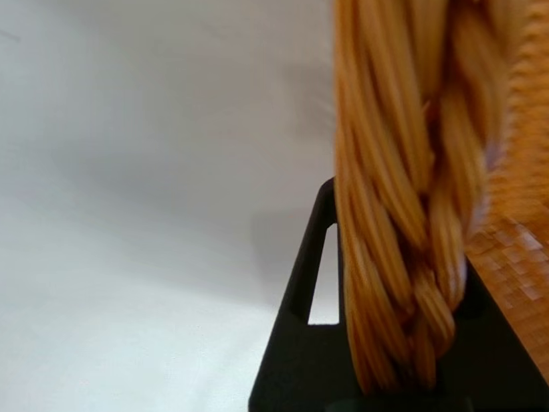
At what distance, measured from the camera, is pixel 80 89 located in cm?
13.4

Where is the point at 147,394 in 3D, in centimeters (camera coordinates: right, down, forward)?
(-6.4, 9.8, 23.4)

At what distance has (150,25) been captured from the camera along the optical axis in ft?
0.416

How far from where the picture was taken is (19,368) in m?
0.199

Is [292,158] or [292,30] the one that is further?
[292,158]

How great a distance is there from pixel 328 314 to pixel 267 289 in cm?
4.1

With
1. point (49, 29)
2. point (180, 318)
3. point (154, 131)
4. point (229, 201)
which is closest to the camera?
point (49, 29)

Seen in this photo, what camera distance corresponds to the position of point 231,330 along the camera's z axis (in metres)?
0.218

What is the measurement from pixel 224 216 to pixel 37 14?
86mm

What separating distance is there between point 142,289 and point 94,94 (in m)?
0.085

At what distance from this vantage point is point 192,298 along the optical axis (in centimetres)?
19.8

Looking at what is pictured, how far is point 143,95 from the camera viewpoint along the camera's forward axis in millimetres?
138

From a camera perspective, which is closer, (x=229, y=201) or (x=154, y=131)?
(x=154, y=131)

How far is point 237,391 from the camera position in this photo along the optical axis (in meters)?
0.255

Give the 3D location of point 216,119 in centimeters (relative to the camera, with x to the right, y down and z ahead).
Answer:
(-1.8, -2.9, 14.8)

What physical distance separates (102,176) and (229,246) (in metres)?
0.056

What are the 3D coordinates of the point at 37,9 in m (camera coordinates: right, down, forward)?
(-0.059, -0.050, 0.119)

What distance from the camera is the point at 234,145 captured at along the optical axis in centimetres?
15.6

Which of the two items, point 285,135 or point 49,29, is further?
point 285,135

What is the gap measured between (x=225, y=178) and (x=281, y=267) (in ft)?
0.186

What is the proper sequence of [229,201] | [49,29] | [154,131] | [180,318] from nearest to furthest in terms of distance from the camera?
[49,29], [154,131], [229,201], [180,318]

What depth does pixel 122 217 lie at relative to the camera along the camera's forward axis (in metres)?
0.163

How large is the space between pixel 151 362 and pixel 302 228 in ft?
0.332
